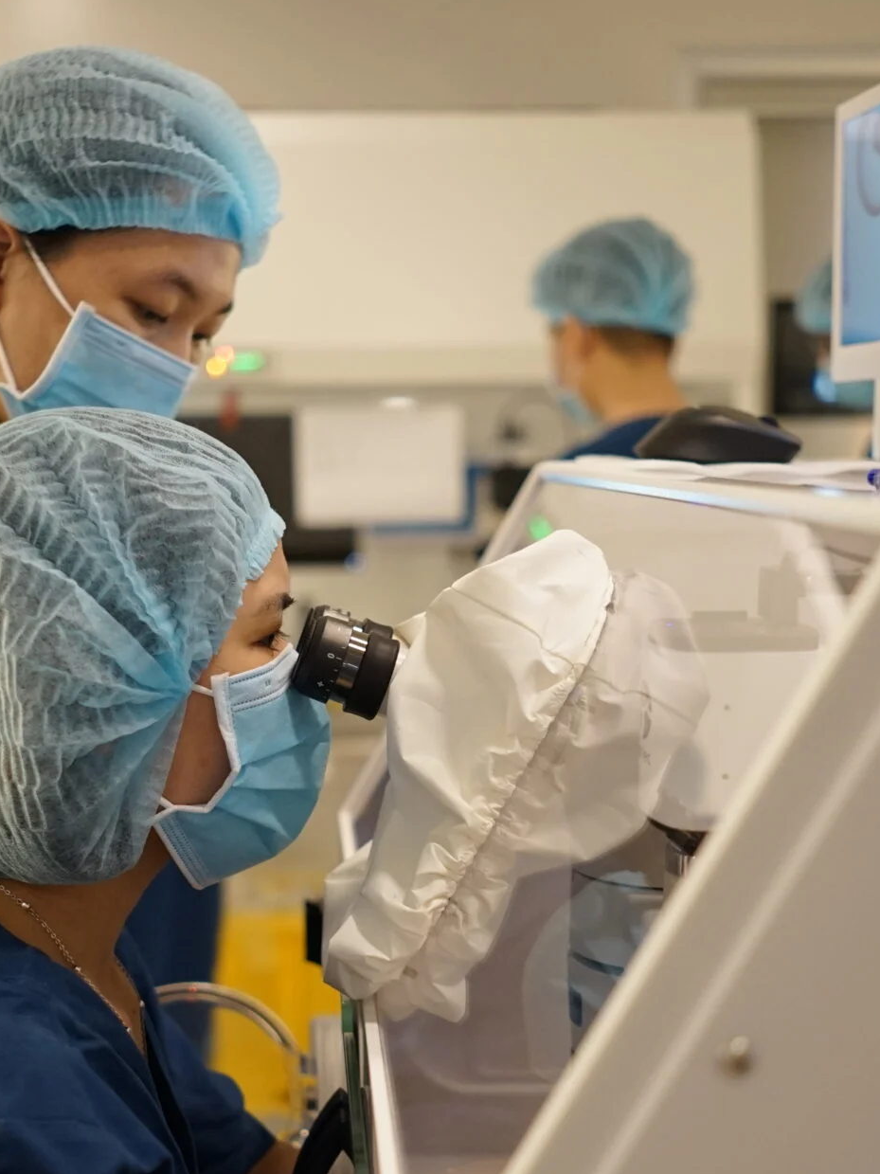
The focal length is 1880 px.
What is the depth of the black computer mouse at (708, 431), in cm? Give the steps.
Opposite edges: (636, 446), (801, 445)
Physical size ≈ 10.8 cm
Size in pixels = √((801 − 636)² + (446 − 445)²) = 165 px
Distance from the camera = focal length × physical size / size in pixels = 1880 × 10.8 / 165 = 123.1 cm
